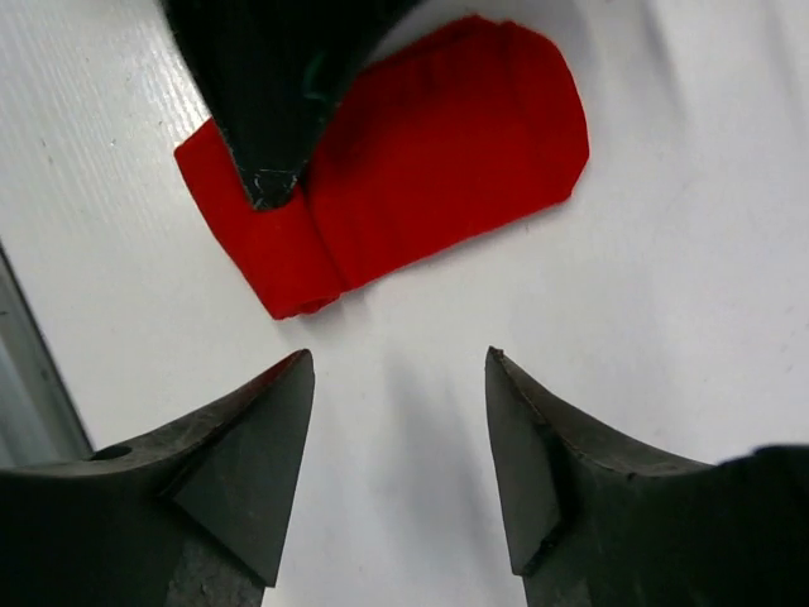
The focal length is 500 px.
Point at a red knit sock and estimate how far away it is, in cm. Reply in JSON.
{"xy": [456, 138], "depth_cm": 21.2}
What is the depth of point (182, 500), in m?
0.069
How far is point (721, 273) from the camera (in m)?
0.227
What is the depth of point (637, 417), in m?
0.233
